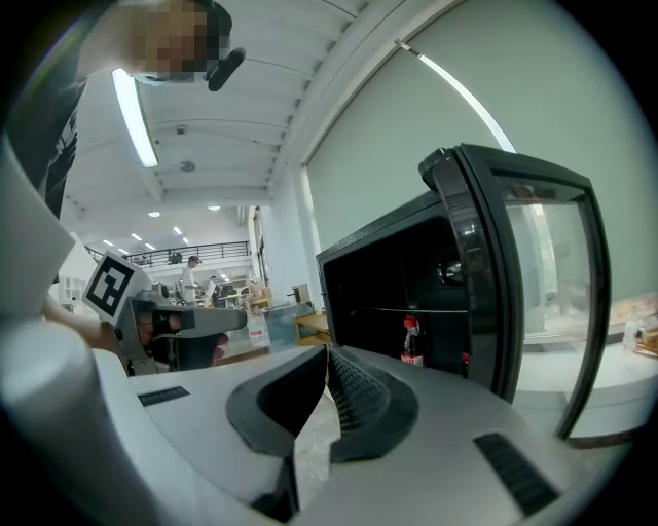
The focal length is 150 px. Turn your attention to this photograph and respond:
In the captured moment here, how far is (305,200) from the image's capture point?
186.6cm

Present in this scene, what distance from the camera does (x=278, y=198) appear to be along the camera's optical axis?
2427 millimetres

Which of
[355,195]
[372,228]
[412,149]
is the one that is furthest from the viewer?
[355,195]

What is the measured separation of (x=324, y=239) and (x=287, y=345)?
3.913 ft

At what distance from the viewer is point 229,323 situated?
0.496 feet

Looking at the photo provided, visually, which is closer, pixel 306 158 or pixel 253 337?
pixel 306 158

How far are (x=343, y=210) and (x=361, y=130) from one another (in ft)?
2.38

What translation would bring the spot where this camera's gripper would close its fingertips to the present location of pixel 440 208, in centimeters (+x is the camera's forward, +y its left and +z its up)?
(3.9, -13.5, 11.9)

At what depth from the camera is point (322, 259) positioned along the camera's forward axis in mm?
408

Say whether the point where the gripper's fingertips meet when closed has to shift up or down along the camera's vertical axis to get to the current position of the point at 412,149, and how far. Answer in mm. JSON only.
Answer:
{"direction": "up", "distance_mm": 783}

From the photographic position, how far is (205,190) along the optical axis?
2.12 meters

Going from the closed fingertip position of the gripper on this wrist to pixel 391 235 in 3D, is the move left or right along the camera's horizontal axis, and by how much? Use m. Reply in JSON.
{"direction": "right", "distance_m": 0.100}

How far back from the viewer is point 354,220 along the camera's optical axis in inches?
51.10

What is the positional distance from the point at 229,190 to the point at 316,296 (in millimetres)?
2450

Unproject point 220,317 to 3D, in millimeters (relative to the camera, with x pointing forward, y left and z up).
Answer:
(145, 116, -56)

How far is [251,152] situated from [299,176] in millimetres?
830

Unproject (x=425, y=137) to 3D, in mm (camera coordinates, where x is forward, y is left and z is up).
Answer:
(670, -586, 772)

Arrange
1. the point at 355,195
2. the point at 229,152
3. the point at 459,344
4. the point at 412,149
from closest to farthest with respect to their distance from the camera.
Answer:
the point at 459,344
the point at 412,149
the point at 355,195
the point at 229,152

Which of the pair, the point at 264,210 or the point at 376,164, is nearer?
the point at 376,164

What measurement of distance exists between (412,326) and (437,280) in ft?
0.69

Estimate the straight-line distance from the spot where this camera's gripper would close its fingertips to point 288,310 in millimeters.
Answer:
1500

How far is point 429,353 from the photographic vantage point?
0.44m

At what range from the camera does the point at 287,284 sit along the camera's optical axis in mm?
2447

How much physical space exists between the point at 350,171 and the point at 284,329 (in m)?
1.62

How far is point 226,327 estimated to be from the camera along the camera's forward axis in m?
0.15

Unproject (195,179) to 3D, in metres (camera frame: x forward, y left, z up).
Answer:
(1.837, 2.087, 1.393)

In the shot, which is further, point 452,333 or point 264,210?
point 264,210
